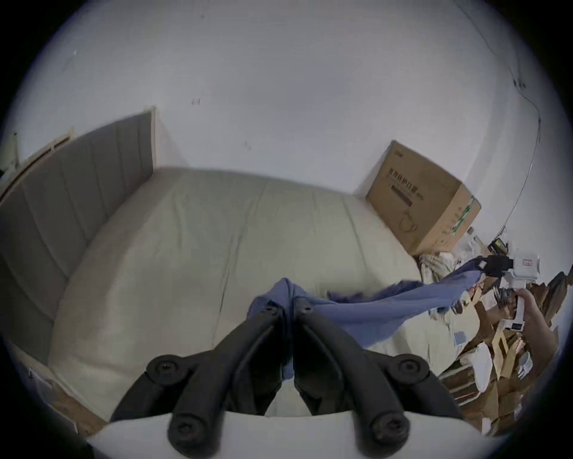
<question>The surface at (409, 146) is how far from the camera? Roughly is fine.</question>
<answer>986 mm.</answer>
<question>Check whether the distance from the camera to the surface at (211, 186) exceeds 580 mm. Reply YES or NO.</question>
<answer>YES.</answer>
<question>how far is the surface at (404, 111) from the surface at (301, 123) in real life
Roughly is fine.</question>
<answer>765 mm.</answer>
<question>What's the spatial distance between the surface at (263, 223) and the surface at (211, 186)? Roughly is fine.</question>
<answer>365 mm.</answer>
